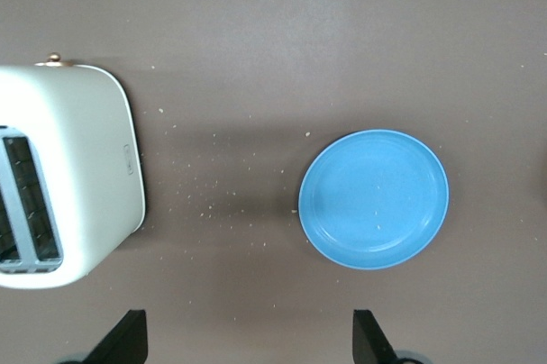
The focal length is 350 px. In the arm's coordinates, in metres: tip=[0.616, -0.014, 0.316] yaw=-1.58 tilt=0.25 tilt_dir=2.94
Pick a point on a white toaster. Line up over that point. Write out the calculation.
White toaster: at (63, 189)
Going straight down, the gripper lands at: (277, 152)
Gap right in the image ≈ -0.196 m
Gap up in the image ≈ 0.005 m, after correcting for the viewing angle (in raw pixels, the point is below the landing spot)
Image right, in the arm's axes = (cos(yaw), sin(yaw)) = (cos(-1.58), sin(-1.58)) = (-0.009, -1.000)
Image up, in the arm's axes = (-sin(yaw), cos(yaw)) = (1.000, -0.009)
Move = gap right * image right + gap up * image up = -0.196 * (-0.009, -1.000) + 0.005 * (1.000, -0.009) = (0.007, 0.196) m
Goal = tip + move = (0.616, -0.014) + (0.007, 0.196) = (0.623, 0.182) m
Distance to move = sqrt(0.007^2 + 0.196^2) = 0.196 m
Already lined up (within 0.02 m)? 0.196 >= 0.02, so no
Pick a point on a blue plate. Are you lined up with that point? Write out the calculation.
Blue plate: at (373, 199)
Going straight down, the gripper lands at: (277, 152)
Gap right in the image ≈ 0.133 m
Gap up in the image ≈ -0.066 m
Image right, in the arm's axes = (cos(yaw), sin(yaw)) = (cos(-1.58), sin(-1.58)) = (-0.009, -1.000)
Image up, in the arm's axes = (-sin(yaw), cos(yaw)) = (1.000, -0.009)
Move = gap right * image right + gap up * image up = 0.133 * (-0.009, -1.000) + (-0.066) * (1.000, -0.009) = (-0.067, -0.132) m
Goal = tip + move = (0.616, -0.014) + (-0.067, -0.132) = (0.549, -0.146) m
Distance to move = sqrt((-0.067)^2 + (-0.132)^2) = 0.148 m
Lined up (within 0.02 m)? 0.148 >= 0.02, so no
